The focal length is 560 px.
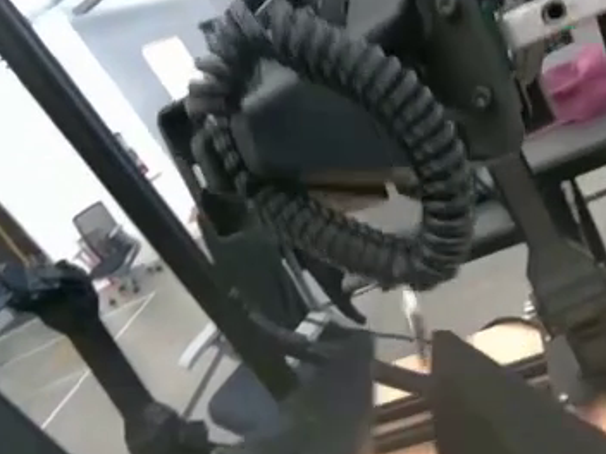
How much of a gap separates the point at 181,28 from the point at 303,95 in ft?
17.726

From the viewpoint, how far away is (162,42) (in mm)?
5108

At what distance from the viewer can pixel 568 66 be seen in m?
0.912

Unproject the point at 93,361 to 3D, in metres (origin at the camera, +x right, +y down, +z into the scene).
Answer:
(-0.255, 0.167, 0.698)

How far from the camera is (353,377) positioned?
0.263ft

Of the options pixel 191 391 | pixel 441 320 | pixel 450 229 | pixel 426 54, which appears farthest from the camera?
pixel 191 391

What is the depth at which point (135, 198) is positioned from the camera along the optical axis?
61.5 cm

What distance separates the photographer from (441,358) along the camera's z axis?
0.301 ft

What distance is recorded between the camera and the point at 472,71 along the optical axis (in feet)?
0.463

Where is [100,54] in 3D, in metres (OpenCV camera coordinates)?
(-1.713, -1.471, 5.007)

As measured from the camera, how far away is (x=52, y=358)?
483.1 cm

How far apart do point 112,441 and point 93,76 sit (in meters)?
3.131

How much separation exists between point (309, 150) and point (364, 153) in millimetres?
11

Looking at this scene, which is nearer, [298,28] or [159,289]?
[298,28]

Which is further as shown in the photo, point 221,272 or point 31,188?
point 31,188

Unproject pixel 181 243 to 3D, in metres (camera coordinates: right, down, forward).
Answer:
(-0.133, 0.019, 0.635)

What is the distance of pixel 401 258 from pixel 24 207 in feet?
17.115

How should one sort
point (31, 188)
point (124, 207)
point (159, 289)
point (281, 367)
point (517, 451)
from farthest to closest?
point (159, 289)
point (31, 188)
point (281, 367)
point (124, 207)
point (517, 451)

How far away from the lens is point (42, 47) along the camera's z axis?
0.576 meters

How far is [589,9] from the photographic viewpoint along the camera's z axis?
5.38 inches

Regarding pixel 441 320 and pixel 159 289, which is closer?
pixel 441 320

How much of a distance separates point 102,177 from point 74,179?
4.575m

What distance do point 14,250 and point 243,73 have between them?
5.233 metres
